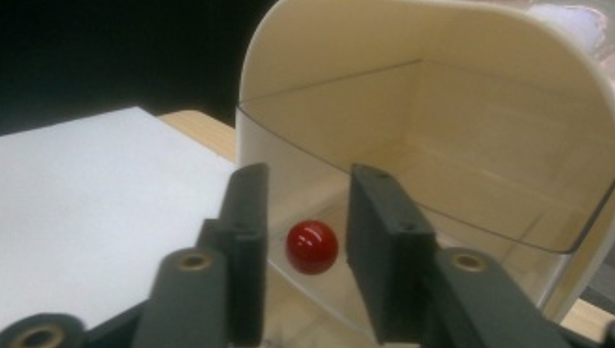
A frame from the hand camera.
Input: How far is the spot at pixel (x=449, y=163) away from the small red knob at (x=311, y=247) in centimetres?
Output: About 17.1 cm
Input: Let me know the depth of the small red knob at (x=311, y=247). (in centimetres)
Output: About 12.2 cm
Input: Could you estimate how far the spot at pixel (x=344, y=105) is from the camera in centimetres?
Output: About 21.5 cm
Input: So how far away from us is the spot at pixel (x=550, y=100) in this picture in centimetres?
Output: About 22.5 cm
